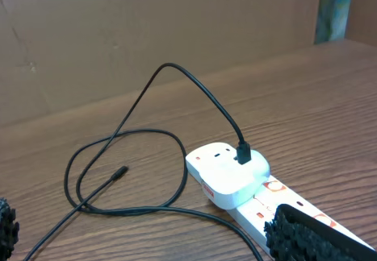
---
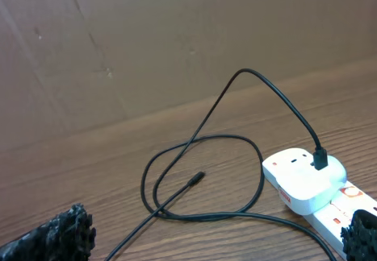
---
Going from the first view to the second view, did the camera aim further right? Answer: No.
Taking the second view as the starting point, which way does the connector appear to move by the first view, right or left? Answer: Left.
